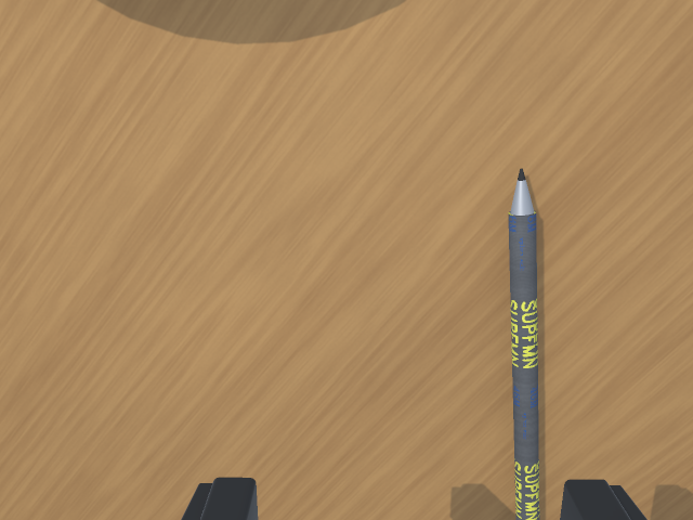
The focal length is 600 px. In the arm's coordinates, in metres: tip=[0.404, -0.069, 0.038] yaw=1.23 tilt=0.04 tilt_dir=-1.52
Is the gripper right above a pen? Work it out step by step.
Pen: at (524, 350)
Going straight down, the gripper lands at: (395, 326)
Offset right in the image ≈ 0.037 m
Offset up in the image ≈ -0.003 m
Image right, in the arm's axes = (cos(yaw), sin(yaw)) = (cos(1.23), sin(1.23)) = (0.334, 0.942)
Image up, in the arm's axes = (-sin(yaw), cos(yaw)) = (-0.942, 0.334)
Move = offset right · image right + offset up · image up = 0.037 · (0.334, 0.942) + (-0.003) · (-0.942, 0.334) = (0.015, 0.034) m
Target = tip + move = (0.404, -0.069) + (0.015, 0.034) = (0.419, -0.035) m
Length of the move = √(0.015² + 0.034²) = 0.037 m
Lined up (within 0.02 m)? 0.037 ≥ 0.02, so no
